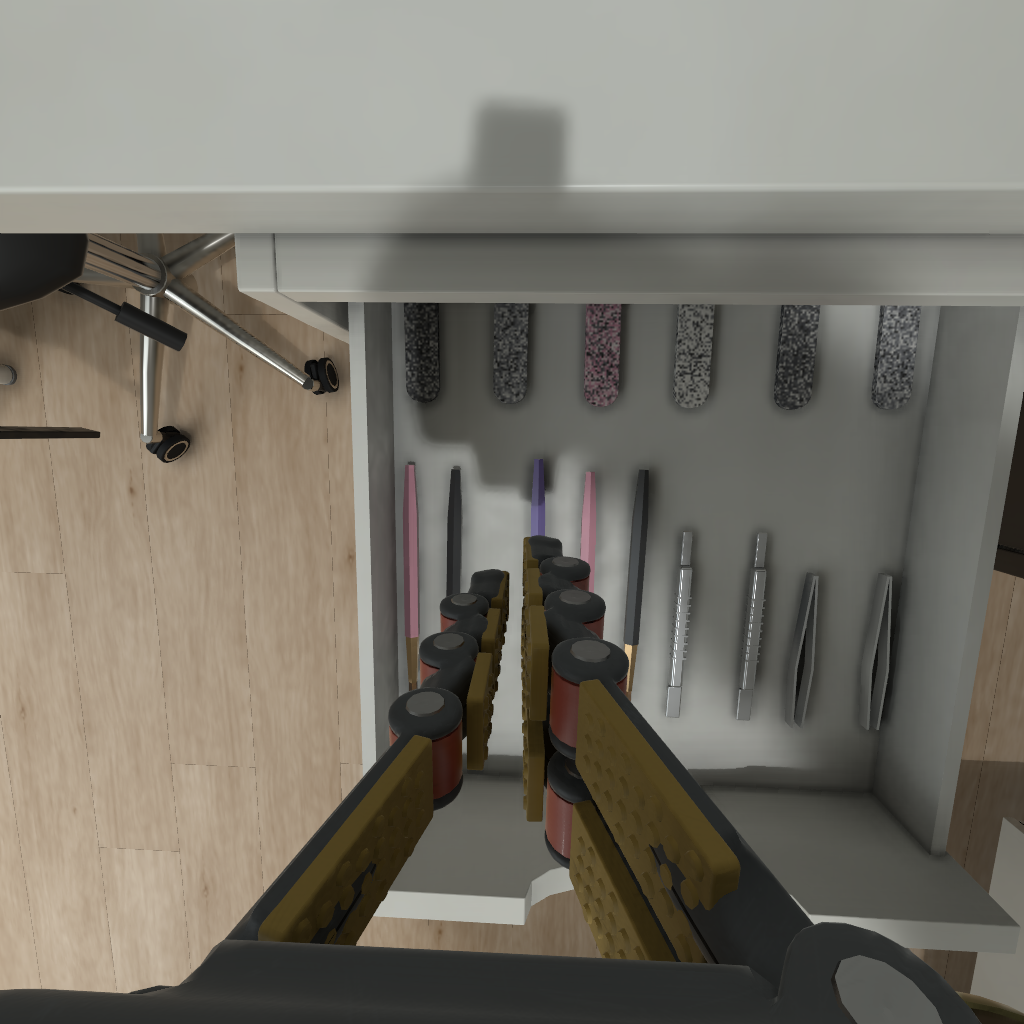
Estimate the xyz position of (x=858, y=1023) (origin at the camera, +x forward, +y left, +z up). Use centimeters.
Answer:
(4.0, -2.8, -4.1)

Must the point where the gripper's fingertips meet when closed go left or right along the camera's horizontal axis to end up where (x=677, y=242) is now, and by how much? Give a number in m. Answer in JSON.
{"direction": "right", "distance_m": 0.060}

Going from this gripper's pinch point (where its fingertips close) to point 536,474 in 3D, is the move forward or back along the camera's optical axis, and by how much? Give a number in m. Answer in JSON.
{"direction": "forward", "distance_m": 0.138}

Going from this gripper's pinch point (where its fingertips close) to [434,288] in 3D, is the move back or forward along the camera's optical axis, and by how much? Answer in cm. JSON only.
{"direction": "forward", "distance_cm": 2.6}

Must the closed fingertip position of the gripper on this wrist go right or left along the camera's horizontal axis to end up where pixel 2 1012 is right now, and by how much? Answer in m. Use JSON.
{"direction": "left", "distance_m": 0.040}

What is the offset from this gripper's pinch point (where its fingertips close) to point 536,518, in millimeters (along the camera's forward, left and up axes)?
(141, -14, 30)

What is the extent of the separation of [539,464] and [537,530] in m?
0.040

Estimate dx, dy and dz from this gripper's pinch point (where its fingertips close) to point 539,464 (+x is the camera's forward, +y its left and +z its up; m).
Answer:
(0.137, -0.016, 0.063)

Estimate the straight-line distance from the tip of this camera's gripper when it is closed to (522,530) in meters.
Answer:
0.153

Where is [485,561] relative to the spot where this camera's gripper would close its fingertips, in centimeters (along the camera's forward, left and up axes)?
(15.5, 1.8, 0.2)

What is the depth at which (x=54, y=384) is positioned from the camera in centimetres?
100.1

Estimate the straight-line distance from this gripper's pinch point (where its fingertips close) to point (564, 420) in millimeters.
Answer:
169

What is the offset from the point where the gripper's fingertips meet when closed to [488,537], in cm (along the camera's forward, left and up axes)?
(15.3, 1.6, 1.8)

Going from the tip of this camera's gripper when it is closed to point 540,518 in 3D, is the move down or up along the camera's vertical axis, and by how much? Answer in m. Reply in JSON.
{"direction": "up", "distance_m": 0.030}

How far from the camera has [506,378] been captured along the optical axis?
0.299 meters

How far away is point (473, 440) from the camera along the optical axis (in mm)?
310

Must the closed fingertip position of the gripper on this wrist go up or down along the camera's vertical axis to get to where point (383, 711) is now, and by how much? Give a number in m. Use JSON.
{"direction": "down", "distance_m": 0.086}

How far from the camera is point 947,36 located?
141mm
